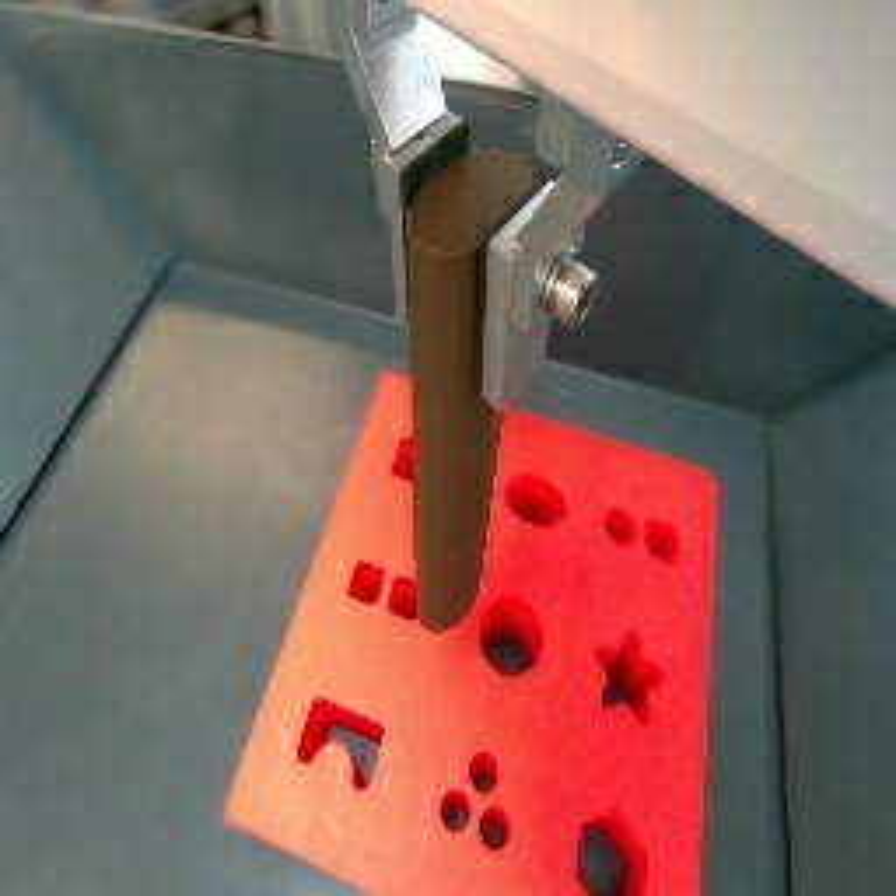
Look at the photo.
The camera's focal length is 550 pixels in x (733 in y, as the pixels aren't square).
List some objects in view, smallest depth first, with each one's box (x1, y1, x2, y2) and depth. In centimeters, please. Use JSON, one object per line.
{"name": "red shape sorter board", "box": [224, 374, 714, 896], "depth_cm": 28.6}
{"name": "gray bin", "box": [0, 10, 896, 896], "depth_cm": 48.2}

